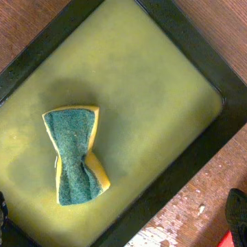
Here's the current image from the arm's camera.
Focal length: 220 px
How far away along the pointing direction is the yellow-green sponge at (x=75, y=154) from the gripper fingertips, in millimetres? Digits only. 103
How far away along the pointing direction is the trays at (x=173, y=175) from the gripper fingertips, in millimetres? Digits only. 111
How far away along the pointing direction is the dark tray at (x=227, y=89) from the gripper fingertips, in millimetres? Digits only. 156
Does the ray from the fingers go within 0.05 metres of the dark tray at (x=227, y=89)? no
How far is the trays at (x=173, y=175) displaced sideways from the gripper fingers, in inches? 2.3 to the right
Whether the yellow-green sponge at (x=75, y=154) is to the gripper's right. no
